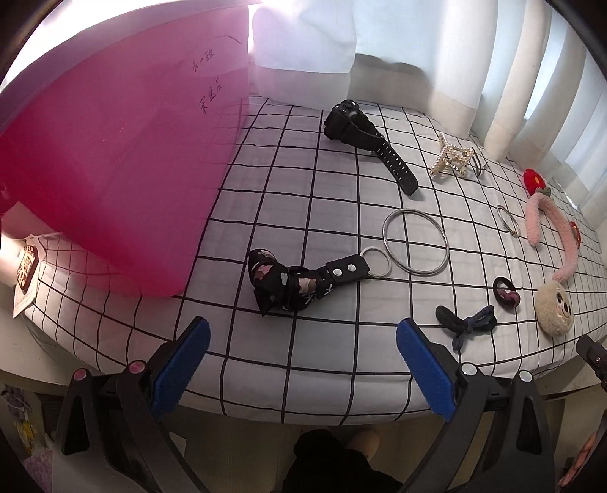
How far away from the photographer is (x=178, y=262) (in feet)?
0.51

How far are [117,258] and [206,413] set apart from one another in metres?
0.92

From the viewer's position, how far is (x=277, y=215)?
21.0 centimetres

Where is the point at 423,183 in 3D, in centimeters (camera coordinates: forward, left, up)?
(23.8, -14.0, 8.3)

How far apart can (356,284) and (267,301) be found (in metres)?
0.07

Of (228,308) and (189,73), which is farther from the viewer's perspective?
(228,308)

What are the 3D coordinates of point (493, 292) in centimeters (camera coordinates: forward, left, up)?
(17.8, -19.4, -4.0)

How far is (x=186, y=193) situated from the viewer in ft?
0.49

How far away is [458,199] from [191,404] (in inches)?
13.56

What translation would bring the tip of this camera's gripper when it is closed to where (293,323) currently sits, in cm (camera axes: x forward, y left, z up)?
(3.5, 0.8, -1.7)

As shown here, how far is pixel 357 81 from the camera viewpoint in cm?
30.4

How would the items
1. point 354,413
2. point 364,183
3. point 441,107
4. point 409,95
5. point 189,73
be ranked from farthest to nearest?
point 409,95 > point 441,107 > point 364,183 > point 354,413 > point 189,73

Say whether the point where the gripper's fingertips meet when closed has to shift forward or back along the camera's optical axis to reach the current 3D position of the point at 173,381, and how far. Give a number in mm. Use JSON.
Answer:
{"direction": "back", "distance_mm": 64}

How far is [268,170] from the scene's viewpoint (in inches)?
9.34

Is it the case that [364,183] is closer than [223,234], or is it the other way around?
[223,234]

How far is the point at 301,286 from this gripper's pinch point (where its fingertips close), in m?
0.02

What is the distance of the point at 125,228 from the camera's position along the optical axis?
0.09 metres

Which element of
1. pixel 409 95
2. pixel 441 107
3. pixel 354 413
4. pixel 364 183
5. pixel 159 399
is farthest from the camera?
pixel 409 95

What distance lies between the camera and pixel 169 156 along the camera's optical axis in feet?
0.37

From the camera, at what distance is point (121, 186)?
78mm

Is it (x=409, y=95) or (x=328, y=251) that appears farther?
(x=409, y=95)

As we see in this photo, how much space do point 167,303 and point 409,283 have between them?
0.21 meters

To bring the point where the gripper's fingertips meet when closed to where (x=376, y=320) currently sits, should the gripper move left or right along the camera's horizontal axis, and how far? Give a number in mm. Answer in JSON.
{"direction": "right", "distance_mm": 56}

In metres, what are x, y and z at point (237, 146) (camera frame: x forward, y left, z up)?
(0.256, 0.082, 0.131)

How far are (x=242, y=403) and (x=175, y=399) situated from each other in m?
0.09

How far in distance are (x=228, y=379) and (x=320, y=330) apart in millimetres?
78

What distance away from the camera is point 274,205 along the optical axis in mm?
215
